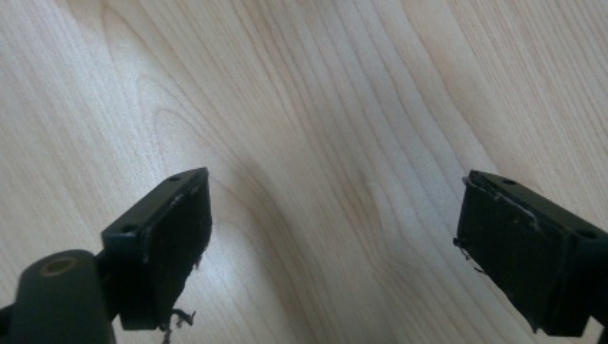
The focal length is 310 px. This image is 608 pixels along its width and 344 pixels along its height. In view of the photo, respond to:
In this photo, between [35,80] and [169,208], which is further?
[35,80]

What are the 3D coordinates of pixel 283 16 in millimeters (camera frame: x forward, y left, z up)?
(129, 8, 64)

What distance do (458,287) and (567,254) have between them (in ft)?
0.278

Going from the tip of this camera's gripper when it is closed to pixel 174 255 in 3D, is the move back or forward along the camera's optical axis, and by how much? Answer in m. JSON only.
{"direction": "back", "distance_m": 0.039}

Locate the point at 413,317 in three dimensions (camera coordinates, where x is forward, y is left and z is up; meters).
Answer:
(0.135, -0.048, -0.064)

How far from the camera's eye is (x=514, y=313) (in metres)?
0.140

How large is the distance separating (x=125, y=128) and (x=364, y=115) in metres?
0.097

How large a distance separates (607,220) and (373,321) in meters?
0.119

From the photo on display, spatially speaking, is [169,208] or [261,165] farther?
[261,165]

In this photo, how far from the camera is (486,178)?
86 millimetres

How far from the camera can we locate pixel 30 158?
0.119 meters

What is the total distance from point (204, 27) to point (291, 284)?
0.111 metres

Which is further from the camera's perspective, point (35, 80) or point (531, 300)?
point (35, 80)

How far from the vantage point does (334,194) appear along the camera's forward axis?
0.131m

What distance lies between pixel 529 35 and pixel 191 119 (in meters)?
0.153

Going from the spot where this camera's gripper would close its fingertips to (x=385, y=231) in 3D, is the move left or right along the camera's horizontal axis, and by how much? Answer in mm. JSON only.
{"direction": "right", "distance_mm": 26}

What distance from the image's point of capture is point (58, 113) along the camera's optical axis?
0.120m

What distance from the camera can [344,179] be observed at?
0.132 metres

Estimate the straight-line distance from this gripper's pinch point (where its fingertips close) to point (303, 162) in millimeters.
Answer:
22

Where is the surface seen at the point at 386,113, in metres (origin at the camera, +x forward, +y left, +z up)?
(0.133, -0.035, 0.025)

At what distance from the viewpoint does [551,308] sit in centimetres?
6.6

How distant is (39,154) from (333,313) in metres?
0.133

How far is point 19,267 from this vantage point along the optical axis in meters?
0.119

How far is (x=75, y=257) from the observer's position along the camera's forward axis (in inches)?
2.47

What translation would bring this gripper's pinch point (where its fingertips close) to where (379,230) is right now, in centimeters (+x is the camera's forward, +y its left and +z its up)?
(2.1, -2.4, -1.8)
